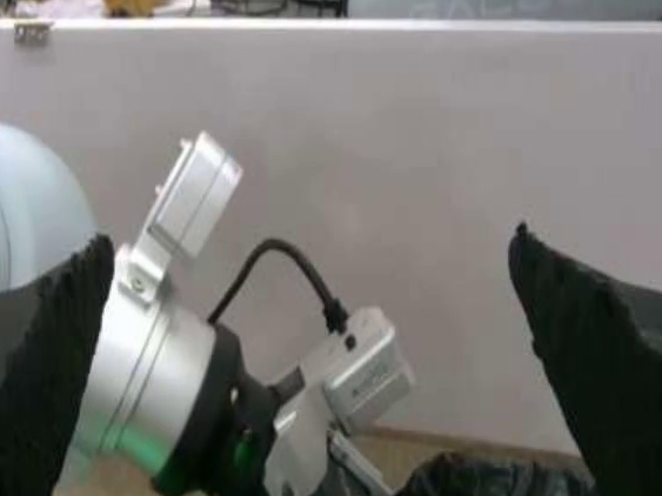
Question: I'd like the distance from the camera to the surface at 366,104. Tell me briefly.
Answer: 61.9 cm, roughly.

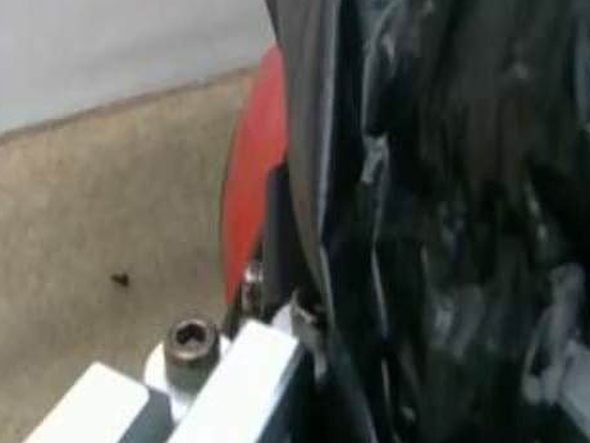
Question: I'd like the distance from the camera to the surface at 260,434. Tell me briefly.
Answer: 7.6 cm, roughly.

